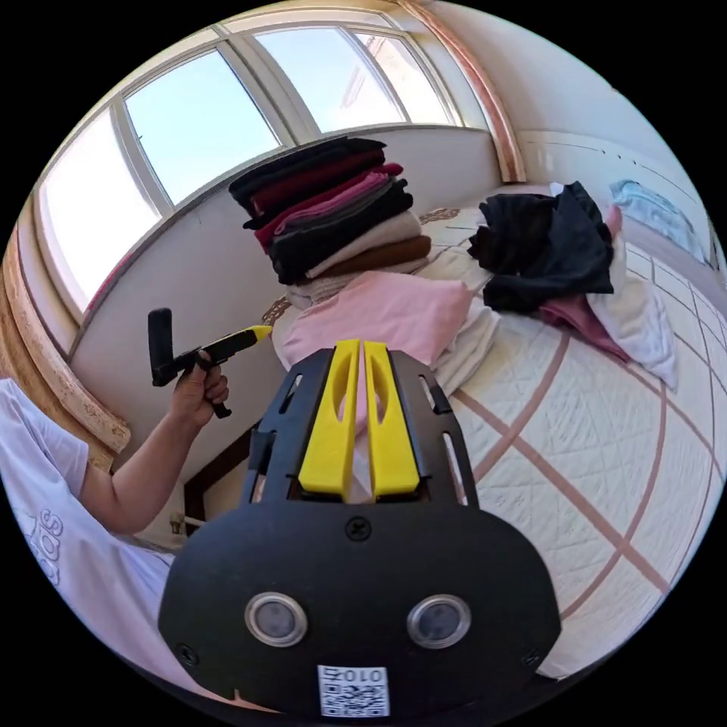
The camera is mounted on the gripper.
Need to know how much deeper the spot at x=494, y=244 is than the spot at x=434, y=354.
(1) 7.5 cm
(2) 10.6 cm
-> 1
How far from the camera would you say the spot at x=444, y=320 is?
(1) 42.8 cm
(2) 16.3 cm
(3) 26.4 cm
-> 3
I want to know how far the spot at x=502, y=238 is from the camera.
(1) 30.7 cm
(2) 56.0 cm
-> 1
